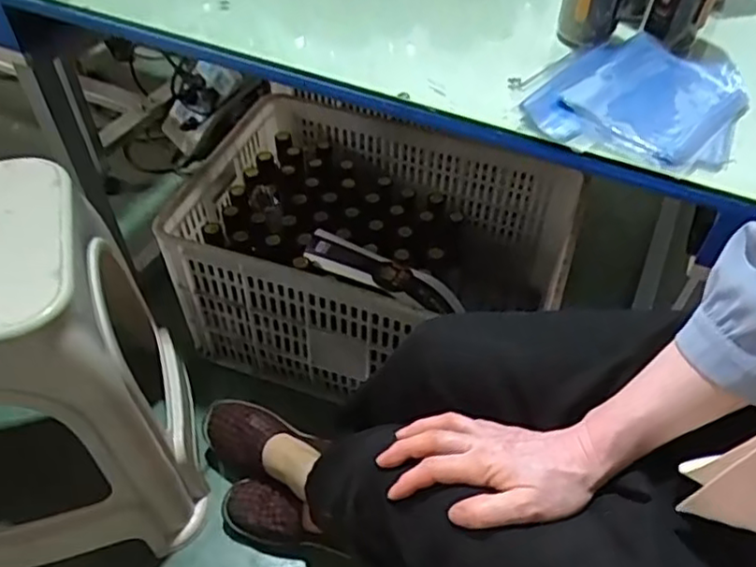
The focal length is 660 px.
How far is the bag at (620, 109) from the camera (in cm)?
68.2
